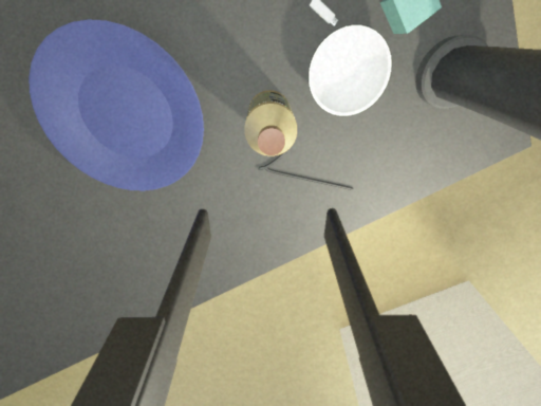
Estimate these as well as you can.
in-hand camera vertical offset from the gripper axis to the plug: Up 5 in
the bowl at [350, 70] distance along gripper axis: 11 in
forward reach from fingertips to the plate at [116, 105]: 11 in
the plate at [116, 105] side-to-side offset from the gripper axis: Left 9 in
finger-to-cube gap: 12 in
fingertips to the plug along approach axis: 11 in
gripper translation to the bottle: Right 0 in, then up 1 in, then forward 6 in
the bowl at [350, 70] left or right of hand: Right
